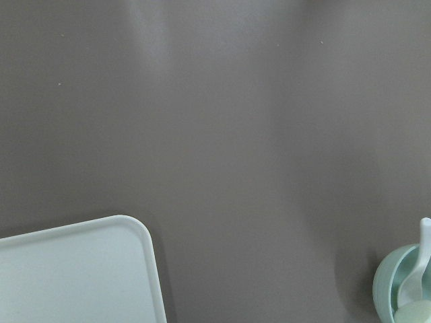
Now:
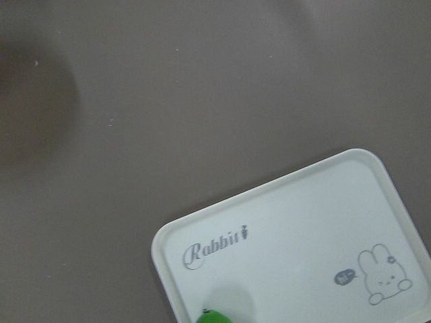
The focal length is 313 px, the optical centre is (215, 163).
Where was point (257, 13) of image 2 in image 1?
[56, 31]
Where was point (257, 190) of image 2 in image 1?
out of view
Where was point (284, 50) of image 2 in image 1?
[76, 82]
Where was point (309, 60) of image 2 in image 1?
[104, 101]
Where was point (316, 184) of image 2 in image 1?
[68, 248]
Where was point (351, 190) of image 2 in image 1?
[110, 262]
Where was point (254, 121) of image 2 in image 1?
[9, 158]
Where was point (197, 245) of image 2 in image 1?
out of view
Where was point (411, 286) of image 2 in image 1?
out of view
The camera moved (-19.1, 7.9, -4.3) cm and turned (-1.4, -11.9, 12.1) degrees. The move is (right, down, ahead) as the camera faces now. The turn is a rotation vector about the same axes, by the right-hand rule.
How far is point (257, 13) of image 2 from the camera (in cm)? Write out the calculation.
Match in image 1: (56, 31)
Lens distortion: small
Without the rotation = (56, 31) rotated by (1.4, 11.9, -12.1) degrees = (107, 61)
Disparity in x = 107 - 257 = -150 px
Pixels from centre = 107 - 215 = -108 px
Depth = (focal length · move right - pixels from centre · move ahead) / disparity = (313 · (-19.1) - (-108) · (-4.3)) / (-150) = (-5978.3 - 464.4) / (-150) = -6442.7 / (-150) = 43.0 cm
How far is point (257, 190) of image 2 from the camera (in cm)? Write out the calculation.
Match in image 1: out of view, so can't triangulate
Estimated depth ≈ 39.0 cm
